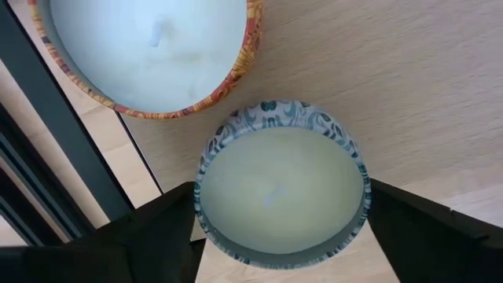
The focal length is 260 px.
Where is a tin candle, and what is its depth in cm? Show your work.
Location: (281, 189)
Endpoints: (196, 184), (370, 184)
Span in pixels = 370 - 196 = 174 px
Real span ≈ 6.3 cm
Depth = focal length × real span / span in pixels = 260 × 6.3 / 174 = 9.4 cm
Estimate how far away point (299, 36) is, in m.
0.095
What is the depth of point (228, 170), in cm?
9.3
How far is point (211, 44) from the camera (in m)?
0.064
